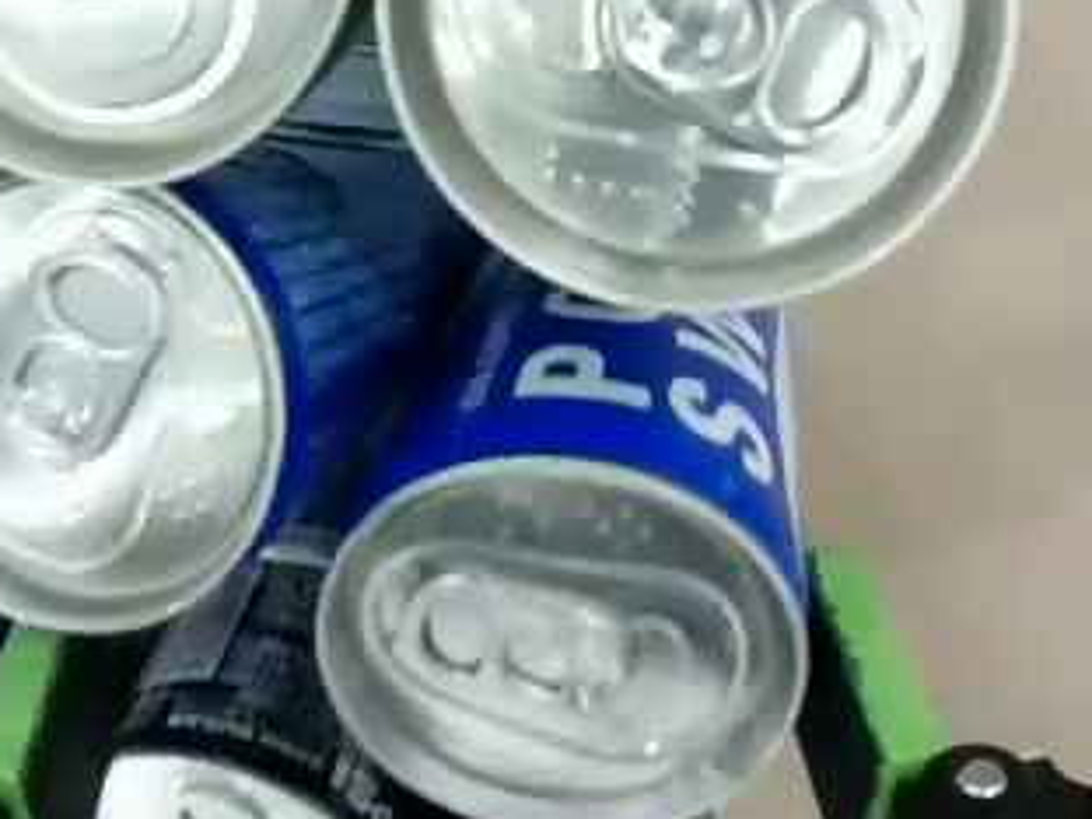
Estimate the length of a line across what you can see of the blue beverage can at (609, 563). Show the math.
Actual span ≈ 4.8 cm
Edges: (358, 521), (804, 596)
Apparent span = sqrt((804 - 358)^2 + (596 - 521)^2) = 452 px
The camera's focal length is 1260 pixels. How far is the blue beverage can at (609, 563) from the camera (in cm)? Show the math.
Distance from the camera = focal length * actual span / apparent span = 1260 * 4.8 / 452 = 13.4 cm
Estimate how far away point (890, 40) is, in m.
0.098
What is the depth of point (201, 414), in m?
0.131
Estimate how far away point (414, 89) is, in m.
0.104
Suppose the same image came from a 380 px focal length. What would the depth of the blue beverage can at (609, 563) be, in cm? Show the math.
Distance from the camera = focal length * actual span / apparent span = 380 * 4.8 / 452 = 4.0 cm
